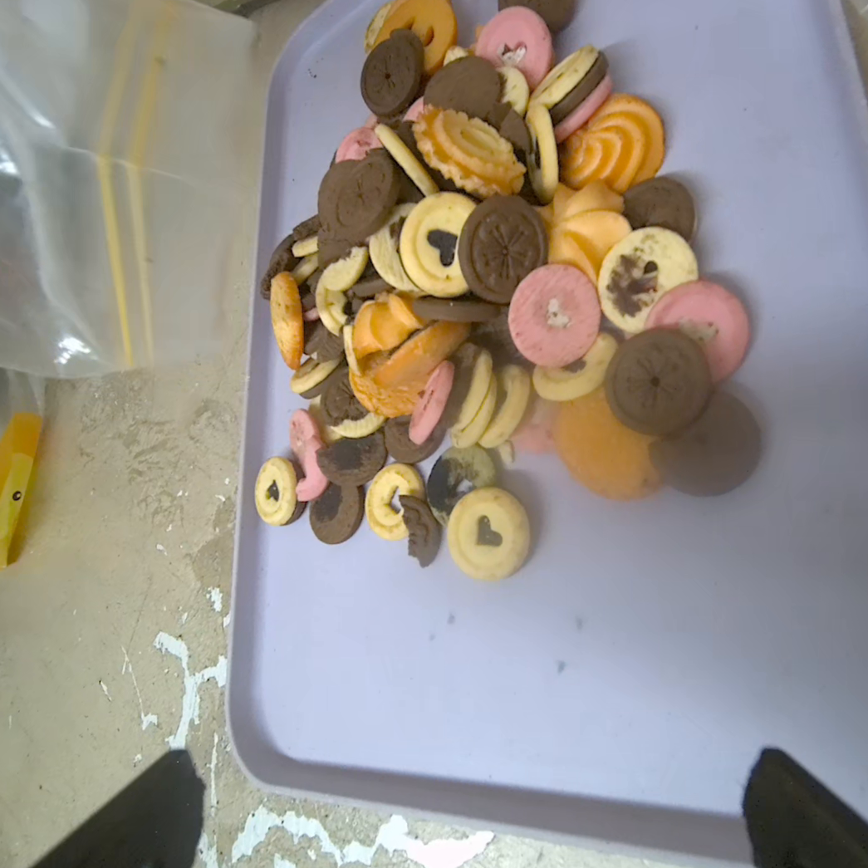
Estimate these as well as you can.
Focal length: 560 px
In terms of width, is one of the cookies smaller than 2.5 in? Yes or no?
yes
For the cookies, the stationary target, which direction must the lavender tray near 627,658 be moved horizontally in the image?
left
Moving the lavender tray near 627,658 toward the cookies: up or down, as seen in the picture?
up
